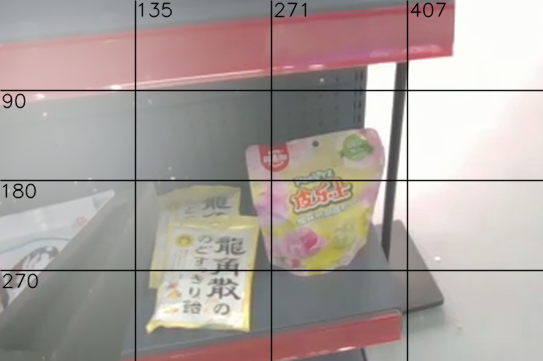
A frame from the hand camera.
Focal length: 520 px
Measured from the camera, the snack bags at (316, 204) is 673 mm away.
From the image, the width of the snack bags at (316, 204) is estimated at 162 mm.
